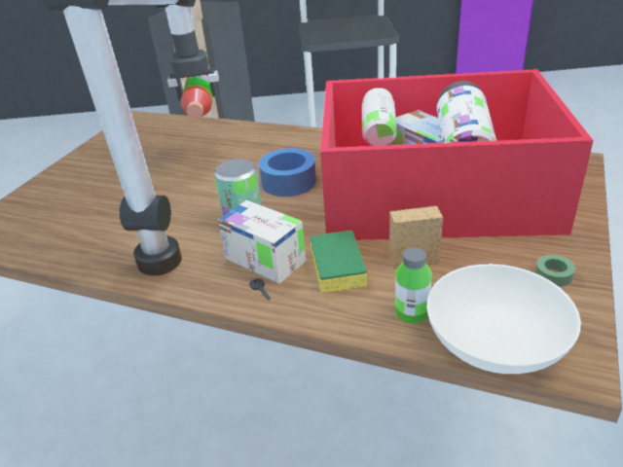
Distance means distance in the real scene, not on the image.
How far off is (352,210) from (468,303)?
0.241 metres

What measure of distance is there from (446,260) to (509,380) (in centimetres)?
24.5

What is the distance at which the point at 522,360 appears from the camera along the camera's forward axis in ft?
2.342

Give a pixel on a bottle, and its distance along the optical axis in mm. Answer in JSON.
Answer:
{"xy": [413, 286], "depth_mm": 748}

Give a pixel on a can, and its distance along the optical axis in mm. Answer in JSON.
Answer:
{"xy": [237, 184], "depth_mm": 942}

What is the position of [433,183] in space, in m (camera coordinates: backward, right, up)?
(-0.884, 0.191, 0.079)

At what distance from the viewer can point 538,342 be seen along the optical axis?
0.734 meters

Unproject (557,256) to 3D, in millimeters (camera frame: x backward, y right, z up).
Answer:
(-854, 370, -34)

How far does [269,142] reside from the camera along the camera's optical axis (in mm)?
1287

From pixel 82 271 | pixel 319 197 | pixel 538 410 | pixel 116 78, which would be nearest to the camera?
pixel 116 78

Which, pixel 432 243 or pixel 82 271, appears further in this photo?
pixel 82 271

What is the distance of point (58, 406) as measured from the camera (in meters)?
1.518

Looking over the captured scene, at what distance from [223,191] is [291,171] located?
0.165 metres

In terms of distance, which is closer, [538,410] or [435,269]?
[435,269]

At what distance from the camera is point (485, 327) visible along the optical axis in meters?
0.766

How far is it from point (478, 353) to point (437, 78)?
1.879 feet

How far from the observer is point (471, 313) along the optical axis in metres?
0.786

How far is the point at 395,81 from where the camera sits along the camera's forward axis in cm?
108.7

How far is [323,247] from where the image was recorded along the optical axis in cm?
89.2
